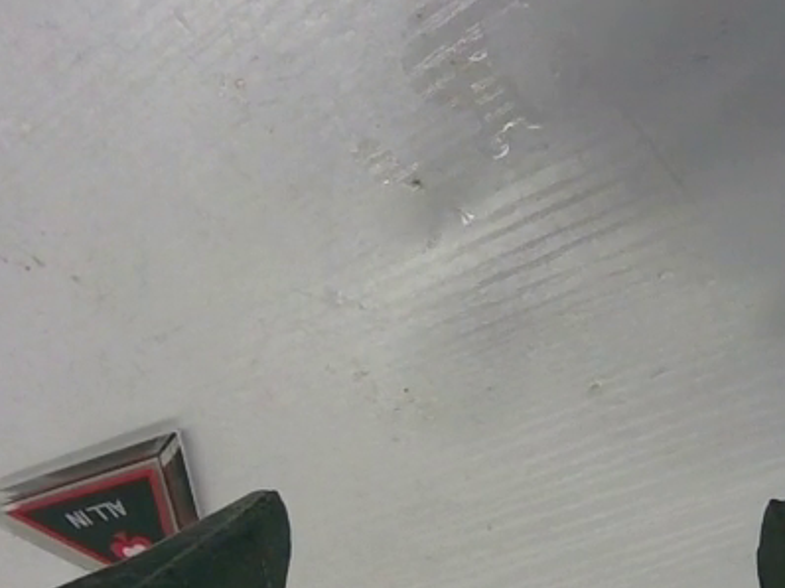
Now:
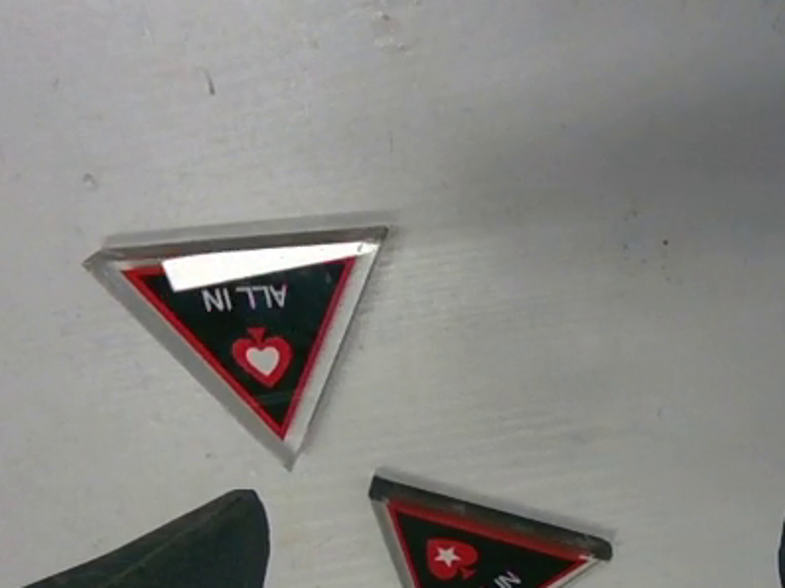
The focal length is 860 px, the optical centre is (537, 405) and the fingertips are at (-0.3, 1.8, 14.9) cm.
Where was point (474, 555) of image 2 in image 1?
out of view
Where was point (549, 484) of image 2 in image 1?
out of view
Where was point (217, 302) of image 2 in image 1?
[81, 521]
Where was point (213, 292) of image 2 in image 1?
[73, 514]
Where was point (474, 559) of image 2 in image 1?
out of view
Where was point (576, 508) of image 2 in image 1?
out of view
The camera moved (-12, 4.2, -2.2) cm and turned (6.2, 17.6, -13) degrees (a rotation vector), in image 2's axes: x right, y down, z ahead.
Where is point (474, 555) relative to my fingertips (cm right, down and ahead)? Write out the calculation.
Same point in image 1: out of view, so can't triangulate
Depth: about 24.3 cm
Right of the camera = (x - centre x) * depth / focal length = (474 - 537) * 24.3 / 860 = -1.8 cm
Down from the camera = (y - centre y) * depth / focal length = (555 - 405) * 24.3 / 860 = 4.2 cm
Offset = (right, down, depth) - fingertips = (-1.8, 4.2, 24.3) - (-0.3, 1.8, 14.9) = (-1.5, 2.4, 9.4) cm
Between the fingers? no
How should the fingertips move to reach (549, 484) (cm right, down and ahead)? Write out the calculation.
Same point in image 1: out of view, so can't triangulate
Depth: about 23.8 cm
Right of the camera = (x - centre x) * depth / focal length = (549 - 537) * 23.8 / 860 = 0.3 cm
Down from the camera = (y - centre y) * depth / focal length = (484 - 405) * 23.8 / 860 = 2.2 cm
Offset = (right, down, depth) - fingertips = (0.3, 2.2, 23.8) - (-0.3, 1.8, 14.9) = (0.6, 0.4, 8.9) cm
Between the fingers? no
